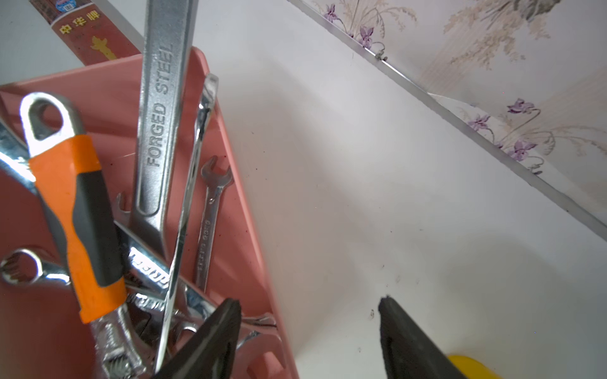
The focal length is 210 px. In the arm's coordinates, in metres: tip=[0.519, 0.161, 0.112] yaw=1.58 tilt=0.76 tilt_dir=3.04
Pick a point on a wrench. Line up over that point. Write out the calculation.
Wrench: at (169, 16)
Going straight down, the gripper lands at: (293, 282)
Gap right in the image ≈ -0.079 m
Gap up in the image ≈ 0.142 m
Image right, in the arm's axes = (cos(yaw), sin(yaw)) = (cos(1.58), sin(1.58)) = (-0.009, 1.000)
Image up, in the arm's axes = (-sin(yaw), cos(yaw)) = (-1.000, -0.009)
Move = gap right * image right + gap up * image up = -0.079 * (-0.009, 1.000) + 0.142 * (-1.000, -0.009) = (-0.141, -0.080) m
New position = tip + move = (0.519, 0.161) + (-0.141, -0.080) = (0.378, 0.081) m
Length of the move = sqrt((-0.141)^2 + (-0.080)^2) = 0.162 m
Lined up already (within 0.02 m)? 0.162 >= 0.02, so no
